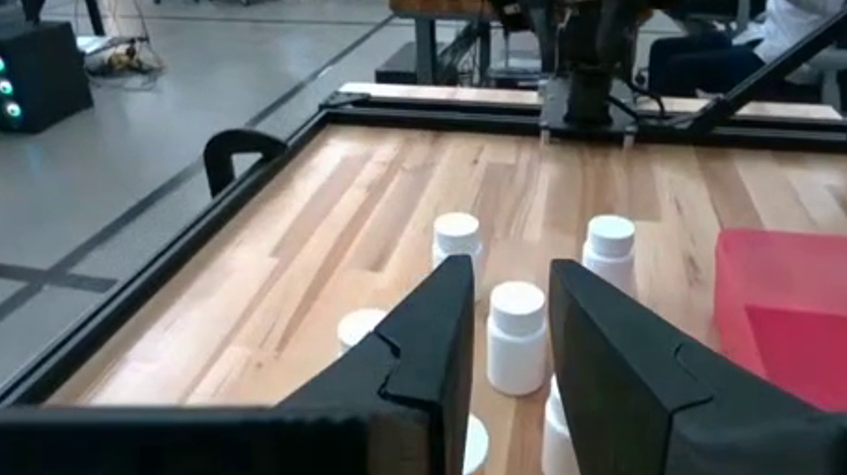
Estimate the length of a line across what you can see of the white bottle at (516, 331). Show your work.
Real size ≈ 7.8 cm
Edge pixels: (516, 282), (516, 395)
Apparent size = 395 − 282 = 113 px
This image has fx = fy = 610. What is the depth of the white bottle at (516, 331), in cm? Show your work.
Depth = focal length × real size ÷ apparent size = 610 × 7.8 ÷ 113 = 42.1 cm
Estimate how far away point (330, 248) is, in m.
0.575
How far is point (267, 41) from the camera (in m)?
4.446
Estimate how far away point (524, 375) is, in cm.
40.2
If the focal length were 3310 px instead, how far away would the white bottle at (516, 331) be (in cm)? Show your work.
Depth = focal length × real size ÷ apparent size = 3310 × 7.8 ÷ 113 = 228.5 cm
